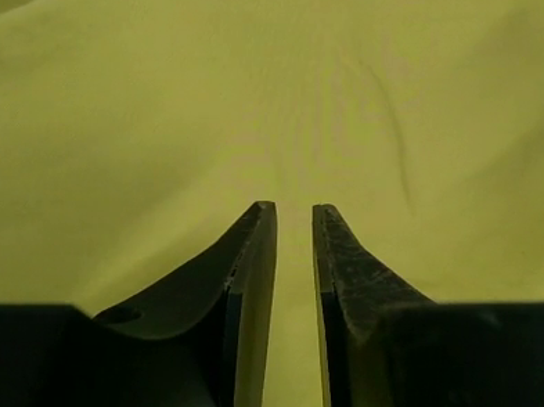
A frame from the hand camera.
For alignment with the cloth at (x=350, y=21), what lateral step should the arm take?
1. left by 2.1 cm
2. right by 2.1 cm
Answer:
2
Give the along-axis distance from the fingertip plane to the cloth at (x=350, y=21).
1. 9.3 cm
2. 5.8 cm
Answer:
1
